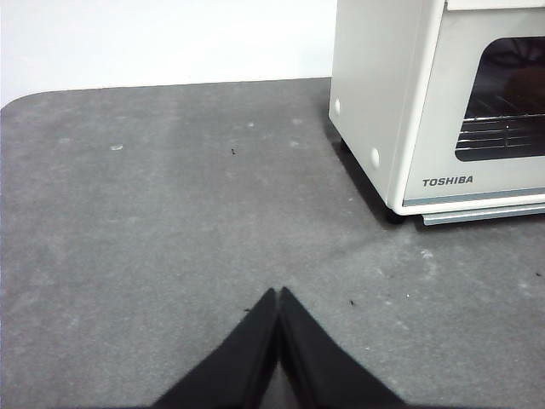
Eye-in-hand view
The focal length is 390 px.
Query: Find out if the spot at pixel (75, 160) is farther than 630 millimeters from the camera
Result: nope
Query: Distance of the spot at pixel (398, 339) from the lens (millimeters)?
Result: approx. 249 millimeters
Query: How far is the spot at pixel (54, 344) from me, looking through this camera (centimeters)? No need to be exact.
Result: approx. 25 centimeters
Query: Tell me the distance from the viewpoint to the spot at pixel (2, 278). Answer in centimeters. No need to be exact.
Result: approx. 30 centimeters
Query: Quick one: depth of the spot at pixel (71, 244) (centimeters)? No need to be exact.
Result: approx. 33 centimeters
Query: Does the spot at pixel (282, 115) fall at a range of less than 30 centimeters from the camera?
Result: nope
